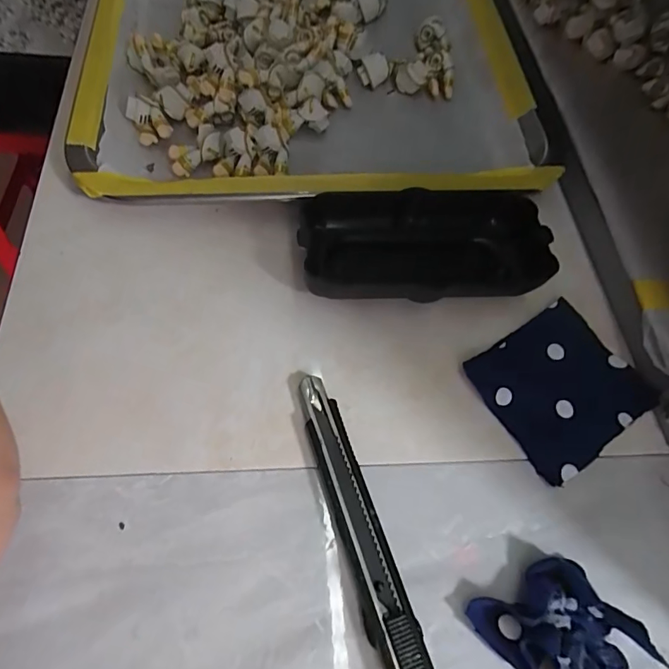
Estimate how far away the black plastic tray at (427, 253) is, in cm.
21.5
